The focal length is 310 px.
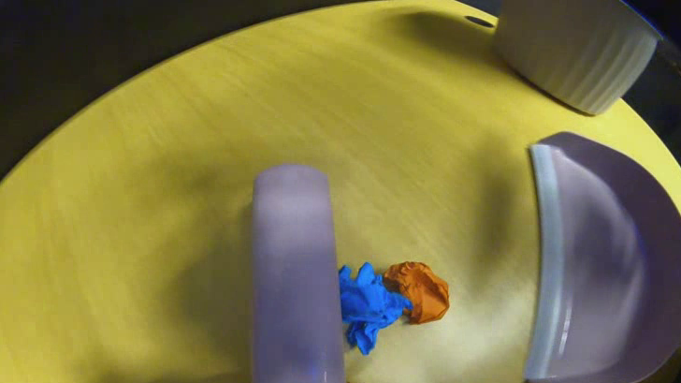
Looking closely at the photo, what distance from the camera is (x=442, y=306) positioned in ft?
0.468

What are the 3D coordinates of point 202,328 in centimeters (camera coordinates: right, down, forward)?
(-7.2, 7.9, 12.8)

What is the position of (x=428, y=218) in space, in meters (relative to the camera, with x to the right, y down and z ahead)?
(0.053, 0.016, 0.173)

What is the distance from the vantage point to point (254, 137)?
0.197 metres

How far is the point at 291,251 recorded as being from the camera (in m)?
0.122

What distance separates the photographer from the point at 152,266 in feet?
0.472

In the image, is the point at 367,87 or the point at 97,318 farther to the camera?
the point at 367,87

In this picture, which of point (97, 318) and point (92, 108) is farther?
point (92, 108)

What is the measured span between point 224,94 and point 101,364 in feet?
0.791

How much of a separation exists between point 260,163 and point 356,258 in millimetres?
91

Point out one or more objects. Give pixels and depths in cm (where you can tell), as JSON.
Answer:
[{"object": "dustpan", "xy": [597, 275]}, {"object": "orange paper scrap", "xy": [420, 290], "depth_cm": 14.6}, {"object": "ribbed white garbage bin", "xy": [569, 32]}, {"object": "yellow wood-grain table", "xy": [148, 219], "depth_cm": 15.9}, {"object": "small broom", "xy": [297, 285], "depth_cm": 11.4}, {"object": "blue paper scrap", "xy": [366, 303], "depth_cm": 13.1}]

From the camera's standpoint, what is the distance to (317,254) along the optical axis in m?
0.125

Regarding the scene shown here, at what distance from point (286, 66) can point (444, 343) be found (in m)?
0.264

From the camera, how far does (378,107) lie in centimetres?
22.1

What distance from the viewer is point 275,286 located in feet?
0.372

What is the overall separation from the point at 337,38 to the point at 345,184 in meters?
0.206

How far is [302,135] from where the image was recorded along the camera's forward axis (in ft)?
0.657
